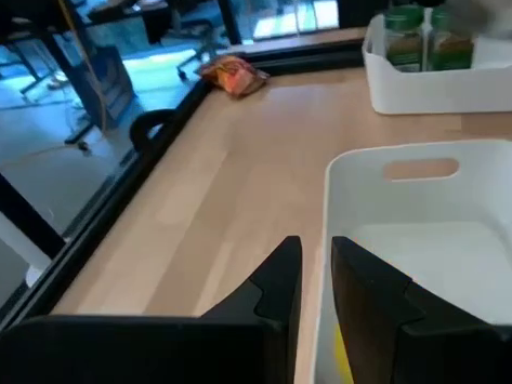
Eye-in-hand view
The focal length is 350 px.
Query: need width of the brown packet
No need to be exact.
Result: 6 cm
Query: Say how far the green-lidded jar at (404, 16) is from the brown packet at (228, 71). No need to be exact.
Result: 30 cm
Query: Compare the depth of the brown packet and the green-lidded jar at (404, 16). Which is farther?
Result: the brown packet
